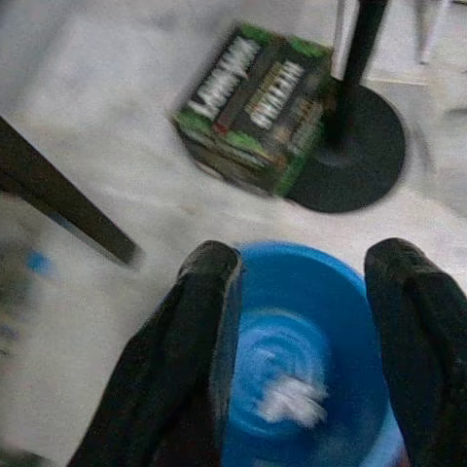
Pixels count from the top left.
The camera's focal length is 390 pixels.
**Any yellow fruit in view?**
no

